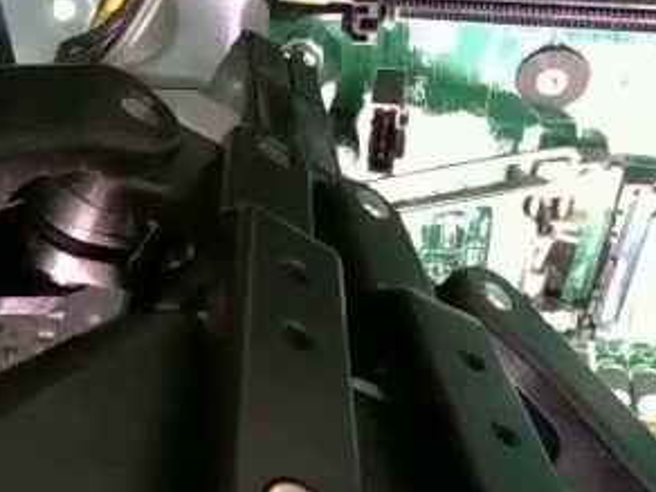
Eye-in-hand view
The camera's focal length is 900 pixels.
The distance from the camera to point (385, 387) is 10.7 cm.
Measured from the camera, point (261, 365) is 8.2 cm away.
From the lens, point (25, 288) is about 11.0 cm away.
The photo places point (522, 246) at a depth of 18.3 cm.
The estimated distance from point (522, 246) to point (351, 129) is 4.2 cm.
